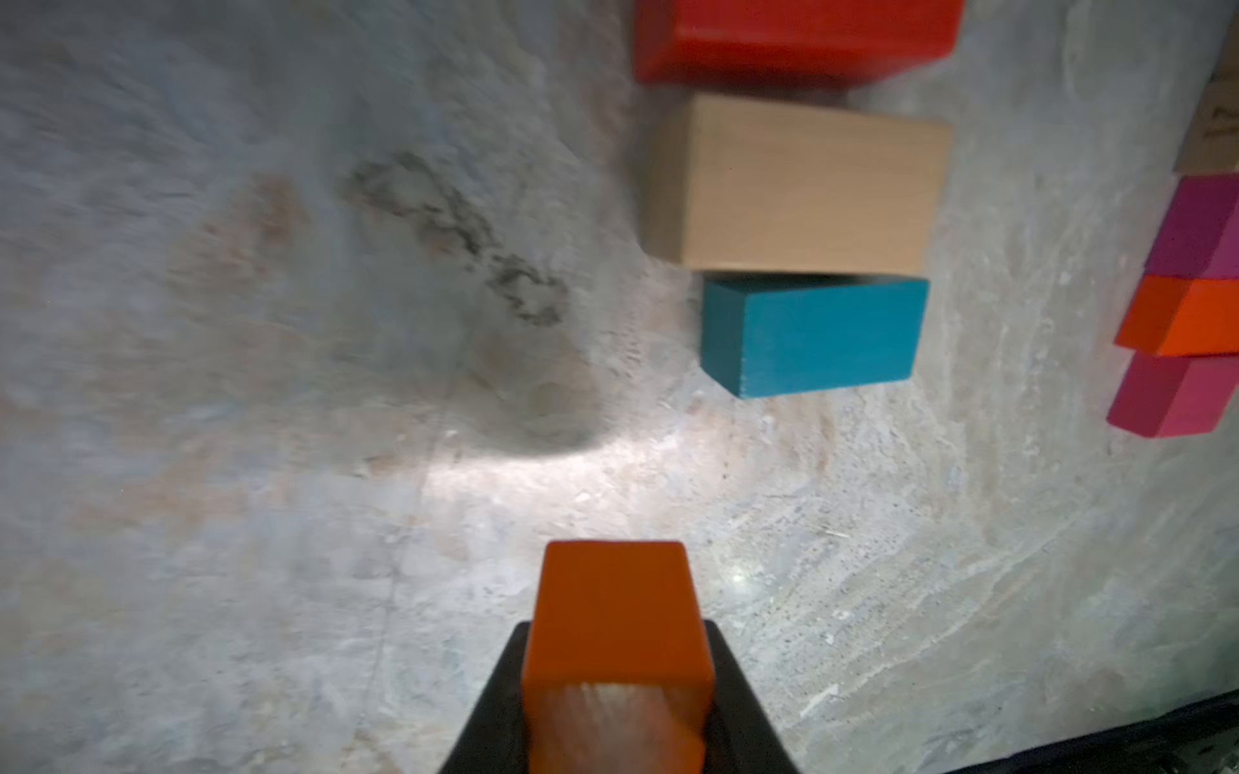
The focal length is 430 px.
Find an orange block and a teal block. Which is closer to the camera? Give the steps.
Orange block: pixel (617, 678), depth ≈ 6.6 cm
Teal block: pixel (794, 334), depth ≈ 10.7 cm
Compare the depths: 6.6 < 10.7
Closer to the camera: orange block
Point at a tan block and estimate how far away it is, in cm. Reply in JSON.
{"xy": [781, 186], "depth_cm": 9.1}
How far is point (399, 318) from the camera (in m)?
0.110
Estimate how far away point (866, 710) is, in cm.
21.1
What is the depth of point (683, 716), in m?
0.069
